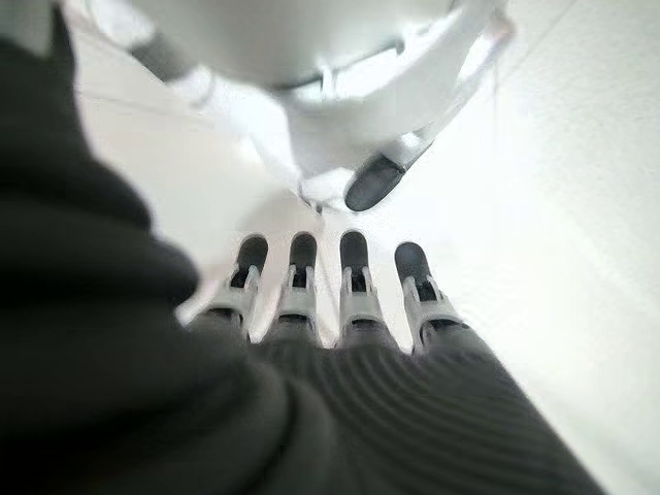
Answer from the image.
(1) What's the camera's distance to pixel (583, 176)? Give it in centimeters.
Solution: 47.2 centimeters
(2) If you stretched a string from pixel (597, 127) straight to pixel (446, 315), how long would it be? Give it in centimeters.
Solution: 58.0 centimeters
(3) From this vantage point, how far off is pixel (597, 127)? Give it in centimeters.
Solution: 45.4 centimeters
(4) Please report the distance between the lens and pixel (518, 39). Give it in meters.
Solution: 0.454 meters
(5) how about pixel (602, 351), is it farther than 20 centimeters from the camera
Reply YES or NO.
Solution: YES
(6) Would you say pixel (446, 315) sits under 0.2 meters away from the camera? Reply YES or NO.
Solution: YES
